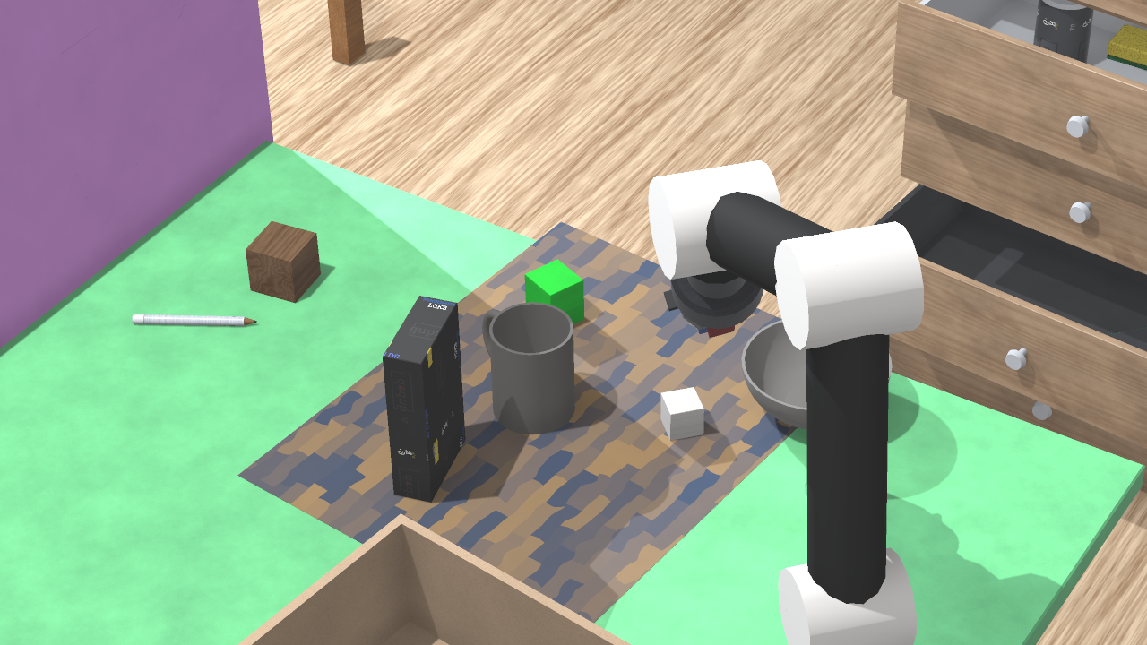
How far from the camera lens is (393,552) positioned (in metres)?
2.095

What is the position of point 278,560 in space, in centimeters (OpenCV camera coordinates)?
(-26.7, 21.5, 222.7)

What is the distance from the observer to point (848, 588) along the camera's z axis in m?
1.862

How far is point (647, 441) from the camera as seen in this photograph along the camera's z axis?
2345 mm

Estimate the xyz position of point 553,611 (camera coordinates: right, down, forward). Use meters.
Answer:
(-0.016, 0.235, 2.005)

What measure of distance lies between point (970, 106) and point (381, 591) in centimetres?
141.2

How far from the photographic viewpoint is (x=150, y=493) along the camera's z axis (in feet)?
7.545

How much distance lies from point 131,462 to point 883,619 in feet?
2.642

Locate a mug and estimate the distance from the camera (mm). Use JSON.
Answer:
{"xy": [530, 366], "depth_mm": 2302}

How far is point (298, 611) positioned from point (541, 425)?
1.347 feet

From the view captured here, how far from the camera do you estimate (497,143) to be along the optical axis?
161.04 inches

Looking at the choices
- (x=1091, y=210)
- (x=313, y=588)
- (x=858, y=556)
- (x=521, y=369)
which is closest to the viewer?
(x=858, y=556)

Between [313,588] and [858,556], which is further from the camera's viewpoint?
[313,588]

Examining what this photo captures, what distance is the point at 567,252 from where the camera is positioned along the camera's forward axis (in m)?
2.581

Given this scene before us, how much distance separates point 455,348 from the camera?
226.6 cm

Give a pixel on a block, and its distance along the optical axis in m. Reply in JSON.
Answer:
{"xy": [556, 288], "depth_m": 2.449}

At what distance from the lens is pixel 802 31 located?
4.348 meters

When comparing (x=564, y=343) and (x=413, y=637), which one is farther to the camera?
(x=564, y=343)

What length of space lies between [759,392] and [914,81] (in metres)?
1.061
